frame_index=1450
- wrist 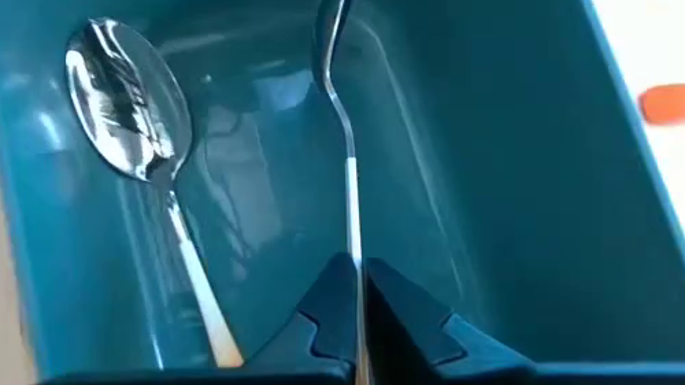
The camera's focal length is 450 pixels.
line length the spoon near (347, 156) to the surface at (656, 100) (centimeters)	13.6
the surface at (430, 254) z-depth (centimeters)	16.4
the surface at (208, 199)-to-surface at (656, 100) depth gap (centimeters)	3.5
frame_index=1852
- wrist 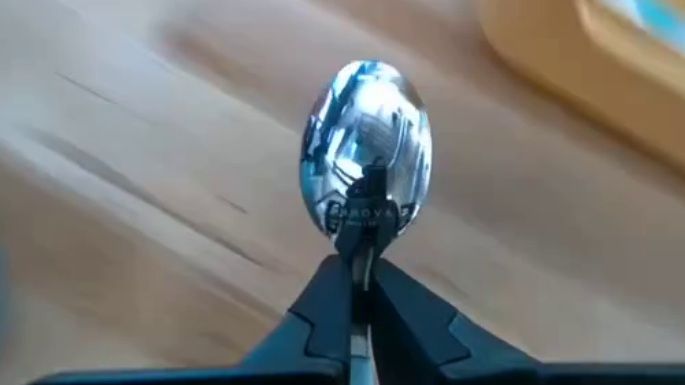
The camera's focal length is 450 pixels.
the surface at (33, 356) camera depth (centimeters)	14.1
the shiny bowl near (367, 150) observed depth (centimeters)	9.9
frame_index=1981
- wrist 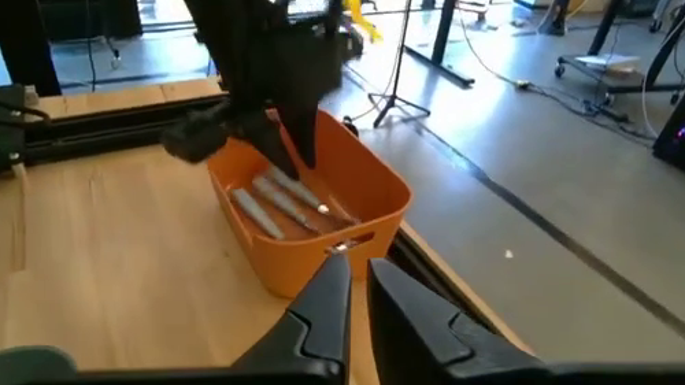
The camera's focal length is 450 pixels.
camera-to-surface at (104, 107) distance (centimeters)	58.9
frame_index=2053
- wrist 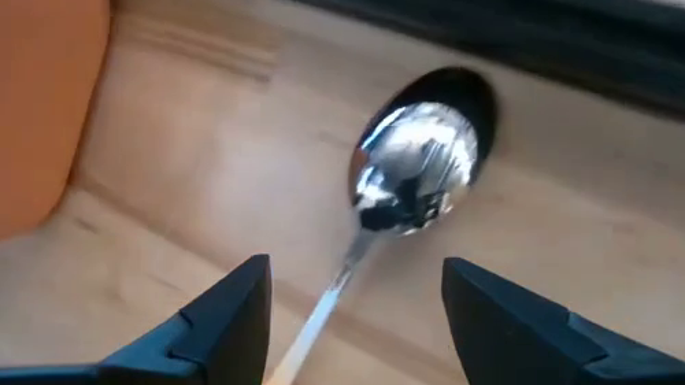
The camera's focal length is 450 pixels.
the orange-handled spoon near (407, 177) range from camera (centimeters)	12.1
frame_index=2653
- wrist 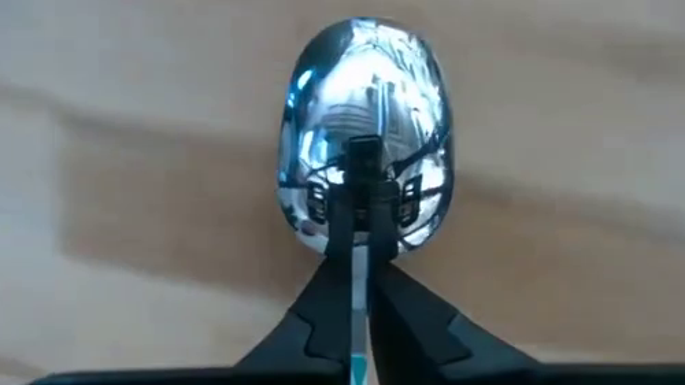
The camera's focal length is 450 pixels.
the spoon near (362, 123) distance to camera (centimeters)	9.5
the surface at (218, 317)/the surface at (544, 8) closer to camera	surface at (544, 8)
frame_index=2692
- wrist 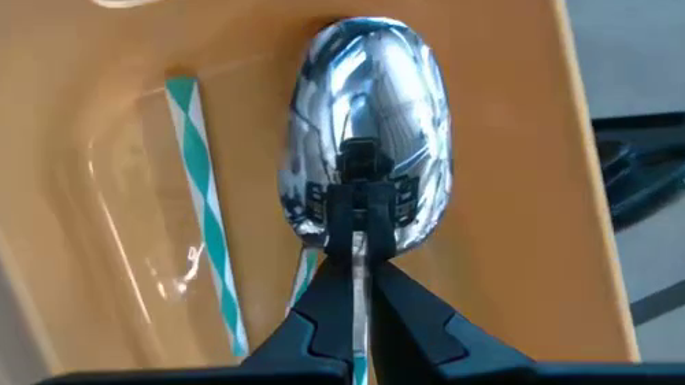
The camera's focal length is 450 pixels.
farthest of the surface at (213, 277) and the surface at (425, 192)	surface at (213, 277)
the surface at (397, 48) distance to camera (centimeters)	9.7
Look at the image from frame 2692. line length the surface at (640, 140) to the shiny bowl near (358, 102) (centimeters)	13.6
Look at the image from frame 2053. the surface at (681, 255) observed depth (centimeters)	11.4
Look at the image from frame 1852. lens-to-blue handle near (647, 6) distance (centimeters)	15.9
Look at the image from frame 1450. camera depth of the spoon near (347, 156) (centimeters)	16.5
